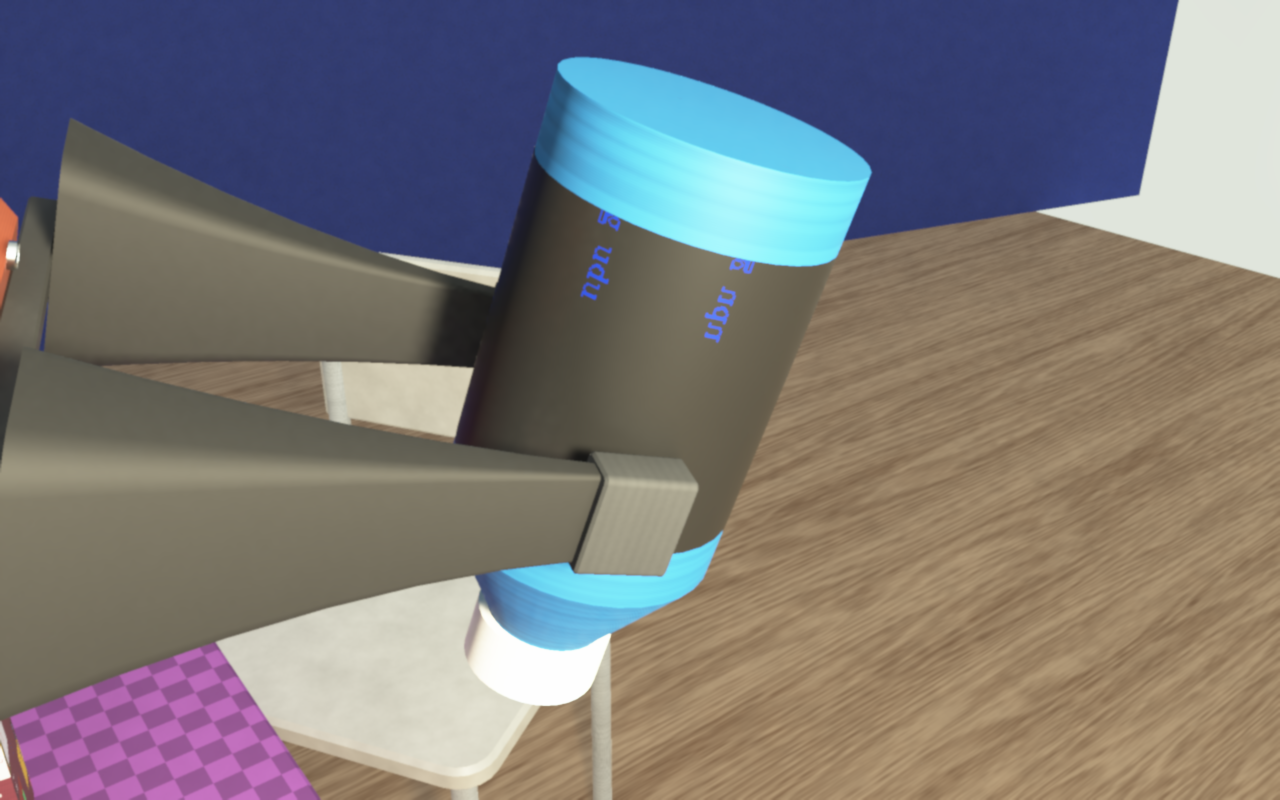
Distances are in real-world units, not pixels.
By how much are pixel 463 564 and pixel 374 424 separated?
107.83 inches

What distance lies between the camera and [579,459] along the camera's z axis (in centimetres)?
19.6

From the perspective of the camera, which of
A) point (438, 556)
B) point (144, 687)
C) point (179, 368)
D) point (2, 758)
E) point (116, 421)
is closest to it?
point (116, 421)

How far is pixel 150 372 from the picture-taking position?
311.6 centimetres

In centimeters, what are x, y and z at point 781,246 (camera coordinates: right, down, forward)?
(2.3, -2.5, 18.2)

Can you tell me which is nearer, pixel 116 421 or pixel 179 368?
pixel 116 421

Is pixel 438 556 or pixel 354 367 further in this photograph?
pixel 354 367

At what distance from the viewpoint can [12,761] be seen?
48.1 cm

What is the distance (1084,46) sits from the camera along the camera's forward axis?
4282mm

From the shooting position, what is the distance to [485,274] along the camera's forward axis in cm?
136.4

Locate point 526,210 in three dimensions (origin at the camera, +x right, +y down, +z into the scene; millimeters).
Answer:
(-20, -33, 196)

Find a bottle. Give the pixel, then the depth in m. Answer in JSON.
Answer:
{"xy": [644, 328], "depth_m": 0.185}

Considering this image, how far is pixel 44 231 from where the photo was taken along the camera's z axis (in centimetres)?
21.0

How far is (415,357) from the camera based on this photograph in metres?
0.238

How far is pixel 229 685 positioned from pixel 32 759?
0.315 ft

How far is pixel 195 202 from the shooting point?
211mm

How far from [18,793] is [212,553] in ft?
1.351

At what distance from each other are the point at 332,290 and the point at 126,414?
87 millimetres
